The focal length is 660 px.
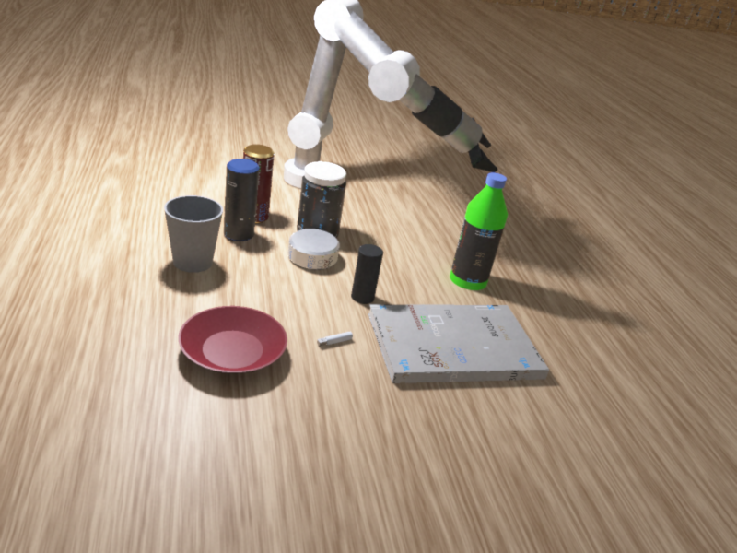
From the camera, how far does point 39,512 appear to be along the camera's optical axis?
0.645m

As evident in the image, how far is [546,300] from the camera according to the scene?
1.133m

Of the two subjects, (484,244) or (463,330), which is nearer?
(463,330)

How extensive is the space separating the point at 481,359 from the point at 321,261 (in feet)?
1.037

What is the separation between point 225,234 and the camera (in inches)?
44.71

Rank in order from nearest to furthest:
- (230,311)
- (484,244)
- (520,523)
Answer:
(520,523), (230,311), (484,244)

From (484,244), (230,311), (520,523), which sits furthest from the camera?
(484,244)

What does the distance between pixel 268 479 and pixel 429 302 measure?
442mm

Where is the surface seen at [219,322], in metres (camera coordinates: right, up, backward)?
(-0.207, -0.064, -0.922)

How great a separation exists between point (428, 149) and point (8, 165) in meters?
0.930

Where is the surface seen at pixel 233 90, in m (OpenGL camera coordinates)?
(-0.368, 0.506, -1.804)

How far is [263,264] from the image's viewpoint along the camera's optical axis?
1.086m

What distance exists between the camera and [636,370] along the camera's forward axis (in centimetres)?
100.1

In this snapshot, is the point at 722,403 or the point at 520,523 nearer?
the point at 520,523

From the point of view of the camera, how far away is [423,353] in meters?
0.924

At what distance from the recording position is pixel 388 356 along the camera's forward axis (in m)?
0.908

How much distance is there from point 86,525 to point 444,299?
0.630 meters

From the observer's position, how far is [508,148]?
175.5cm

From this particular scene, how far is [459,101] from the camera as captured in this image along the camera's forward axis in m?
2.052

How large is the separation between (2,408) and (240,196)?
1.592 ft

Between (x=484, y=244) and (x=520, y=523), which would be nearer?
(x=520, y=523)

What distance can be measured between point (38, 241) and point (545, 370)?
2.623 ft

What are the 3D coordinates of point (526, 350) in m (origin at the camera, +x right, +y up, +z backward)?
(0.231, -0.108, -0.968)
